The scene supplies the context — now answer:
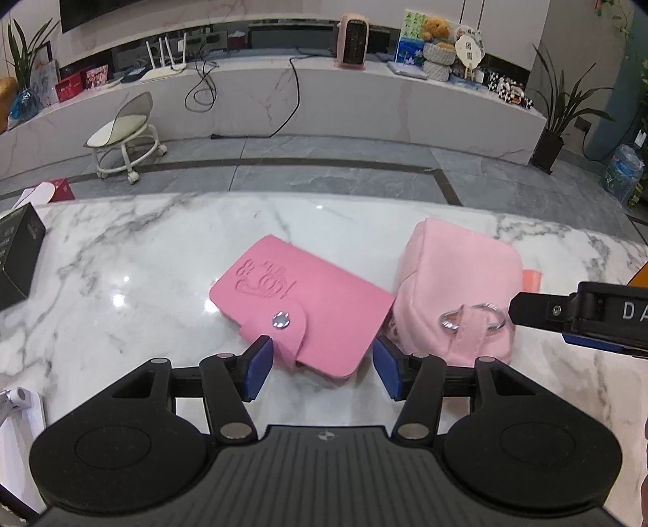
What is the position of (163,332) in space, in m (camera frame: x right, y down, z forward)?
(-0.111, 0.042, 0.183)

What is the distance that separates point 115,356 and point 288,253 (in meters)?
0.143

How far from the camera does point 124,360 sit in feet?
0.542

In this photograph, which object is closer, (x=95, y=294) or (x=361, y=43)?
(x=95, y=294)

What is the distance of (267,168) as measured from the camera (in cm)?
101.9

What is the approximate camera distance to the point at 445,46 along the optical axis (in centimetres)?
94.3

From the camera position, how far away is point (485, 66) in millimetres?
1133

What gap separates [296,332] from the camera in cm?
14.2

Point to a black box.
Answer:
(18, 256)

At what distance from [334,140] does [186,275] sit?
1122 mm

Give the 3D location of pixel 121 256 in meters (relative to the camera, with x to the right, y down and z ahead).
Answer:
(-0.178, -0.013, 0.220)

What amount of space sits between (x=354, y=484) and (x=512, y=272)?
0.187 metres

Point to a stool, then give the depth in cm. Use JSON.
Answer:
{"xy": [122, 134], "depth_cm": 82.7}

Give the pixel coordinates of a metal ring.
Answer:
(499, 324)

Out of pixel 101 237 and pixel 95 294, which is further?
pixel 101 237

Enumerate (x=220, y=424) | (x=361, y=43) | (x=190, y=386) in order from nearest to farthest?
(x=220, y=424) → (x=190, y=386) → (x=361, y=43)

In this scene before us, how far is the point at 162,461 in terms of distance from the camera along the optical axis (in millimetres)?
46

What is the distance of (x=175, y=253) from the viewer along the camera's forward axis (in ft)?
0.742

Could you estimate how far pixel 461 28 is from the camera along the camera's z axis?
940 mm

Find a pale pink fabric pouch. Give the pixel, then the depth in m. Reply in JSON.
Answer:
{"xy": [458, 280], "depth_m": 0.175}

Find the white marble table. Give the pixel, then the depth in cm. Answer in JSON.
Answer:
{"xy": [122, 264], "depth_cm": 21.4}

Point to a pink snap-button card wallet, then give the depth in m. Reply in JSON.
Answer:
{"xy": [304, 308], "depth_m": 0.152}

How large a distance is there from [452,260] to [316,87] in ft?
3.594
